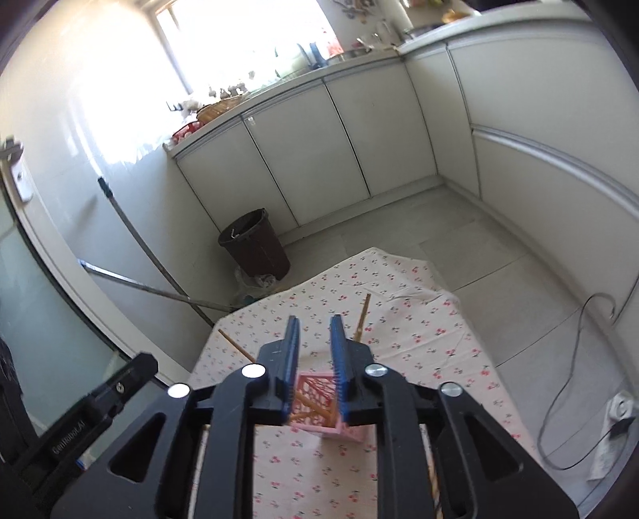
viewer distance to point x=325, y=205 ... 1230 millimeters
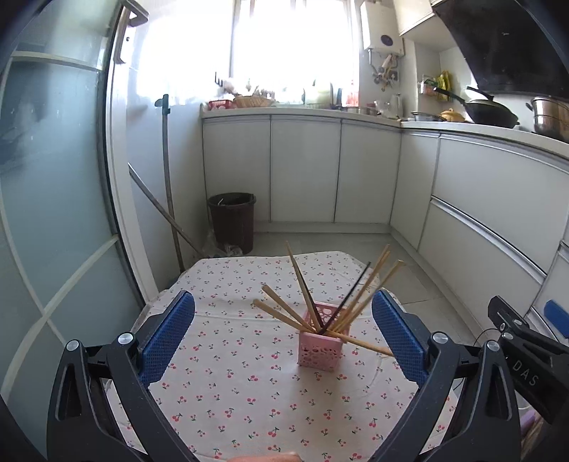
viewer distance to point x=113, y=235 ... 372 millimeters
